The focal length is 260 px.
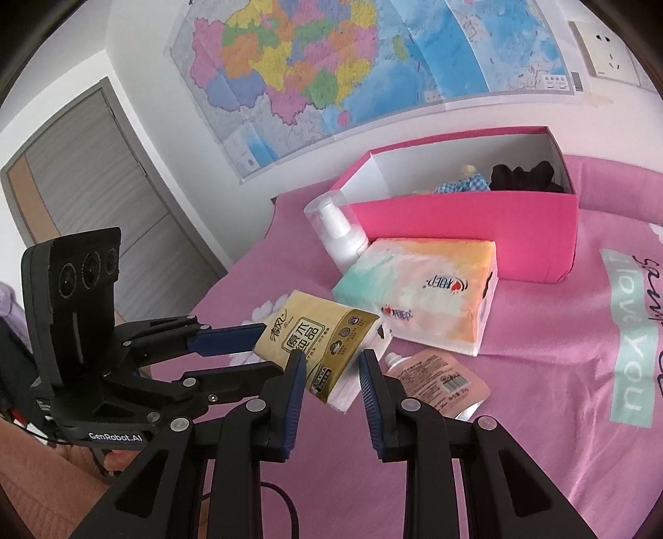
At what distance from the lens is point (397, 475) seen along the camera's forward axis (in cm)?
13.5

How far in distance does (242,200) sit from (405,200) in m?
0.828

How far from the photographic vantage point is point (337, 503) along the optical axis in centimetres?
13.4

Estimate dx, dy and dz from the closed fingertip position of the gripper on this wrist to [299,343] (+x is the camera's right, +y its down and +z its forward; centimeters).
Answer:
(-2.0, -0.8, 1.1)

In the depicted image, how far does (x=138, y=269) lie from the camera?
1.097 meters

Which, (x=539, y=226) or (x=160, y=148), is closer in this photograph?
(x=539, y=226)

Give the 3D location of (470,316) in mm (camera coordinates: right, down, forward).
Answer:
(87, 16, 145)

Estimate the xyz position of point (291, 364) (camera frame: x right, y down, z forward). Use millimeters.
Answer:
(-17, 31, 104)

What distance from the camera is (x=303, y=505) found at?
0.460ft

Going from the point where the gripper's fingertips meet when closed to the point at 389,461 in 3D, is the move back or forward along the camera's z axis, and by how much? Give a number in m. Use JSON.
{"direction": "back", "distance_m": 0.063}

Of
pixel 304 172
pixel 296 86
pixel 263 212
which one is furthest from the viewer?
pixel 263 212

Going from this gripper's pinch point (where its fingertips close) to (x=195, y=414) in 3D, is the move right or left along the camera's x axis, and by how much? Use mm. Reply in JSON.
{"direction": "left", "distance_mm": 66}

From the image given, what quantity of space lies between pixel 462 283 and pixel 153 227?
1.511 m

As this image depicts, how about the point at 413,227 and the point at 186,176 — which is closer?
the point at 413,227

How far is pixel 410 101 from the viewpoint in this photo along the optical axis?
12.24 inches

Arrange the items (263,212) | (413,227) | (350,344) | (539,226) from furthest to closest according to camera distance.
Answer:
(263,212) > (413,227) > (539,226) > (350,344)

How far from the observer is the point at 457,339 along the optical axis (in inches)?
6.55

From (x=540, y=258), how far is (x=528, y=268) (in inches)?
0.75

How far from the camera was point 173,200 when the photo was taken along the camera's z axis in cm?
119.5

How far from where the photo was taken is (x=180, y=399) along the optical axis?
9.3 cm

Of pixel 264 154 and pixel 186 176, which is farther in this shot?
pixel 186 176

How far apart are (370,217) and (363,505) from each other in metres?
0.252

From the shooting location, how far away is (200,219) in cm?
133.4

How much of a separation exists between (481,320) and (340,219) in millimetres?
159

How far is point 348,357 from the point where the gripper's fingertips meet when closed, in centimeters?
1.2

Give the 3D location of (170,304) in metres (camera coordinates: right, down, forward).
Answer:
(-0.930, 0.075, 1.248)

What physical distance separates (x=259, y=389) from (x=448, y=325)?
0.418 feet
